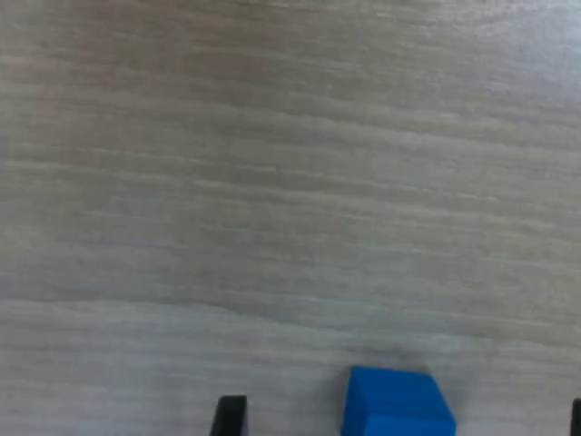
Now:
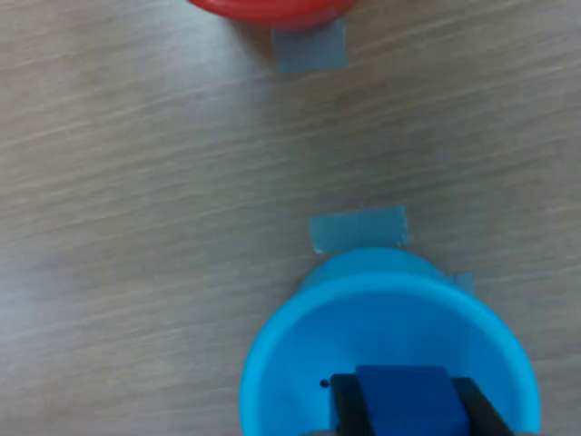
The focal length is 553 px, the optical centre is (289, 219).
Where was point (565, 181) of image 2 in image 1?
[36, 16]
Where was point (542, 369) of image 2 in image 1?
out of view
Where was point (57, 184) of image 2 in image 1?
out of view
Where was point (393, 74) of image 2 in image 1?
out of view
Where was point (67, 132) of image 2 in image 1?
out of view
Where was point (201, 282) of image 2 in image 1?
out of view
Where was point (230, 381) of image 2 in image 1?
out of view
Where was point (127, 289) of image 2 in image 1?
out of view
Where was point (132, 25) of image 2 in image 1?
out of view
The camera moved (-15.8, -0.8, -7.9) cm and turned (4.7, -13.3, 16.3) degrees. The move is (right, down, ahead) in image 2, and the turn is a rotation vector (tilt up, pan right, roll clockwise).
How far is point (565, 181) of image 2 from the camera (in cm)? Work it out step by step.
Same point in image 1: (36, 16)
Lens distortion: small
With the camera's turn undone = (36, 16) rotated by (-4.7, 13.3, -16.3) degrees = (146, 133)
Shift in x = 146 - 565 = -419 px
Pixels from centre = 146 - 289 = -143 px
Depth = (focal length · move right - pixels from centre · move ahead) / shift = (553 · (-15.8) - (-143) · (-7.9)) / (-419) = (-8737.4 - 1129.7) / (-419) = -9867.1 / (-419) = 23.5 cm
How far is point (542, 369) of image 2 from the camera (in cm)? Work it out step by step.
Same point in image 1: out of view, so can't triangulate
Depth by eye ≈ 25.6 cm
